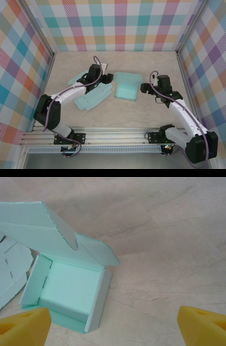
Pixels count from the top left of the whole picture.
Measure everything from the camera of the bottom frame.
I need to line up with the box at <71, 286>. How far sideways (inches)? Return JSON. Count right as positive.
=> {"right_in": -3.3}
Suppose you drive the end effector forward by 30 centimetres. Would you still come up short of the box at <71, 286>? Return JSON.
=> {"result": false}
